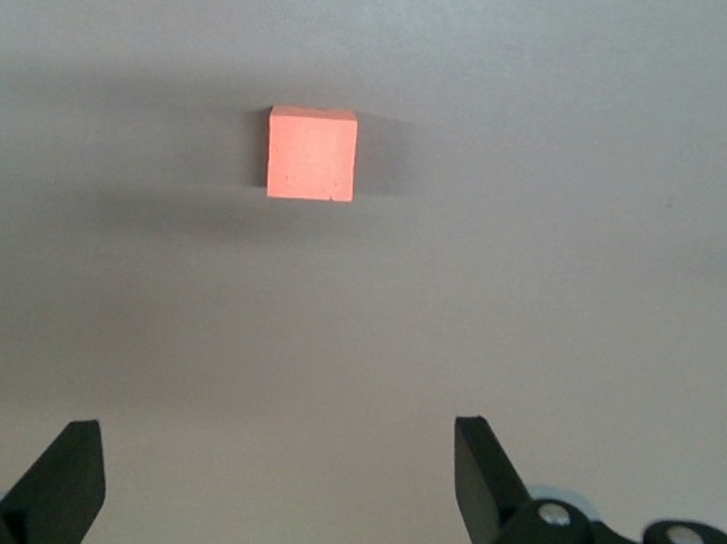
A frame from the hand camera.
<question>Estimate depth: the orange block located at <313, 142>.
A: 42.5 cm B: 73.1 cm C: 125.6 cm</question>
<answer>A</answer>
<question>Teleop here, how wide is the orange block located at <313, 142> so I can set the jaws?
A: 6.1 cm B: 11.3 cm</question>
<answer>A</answer>
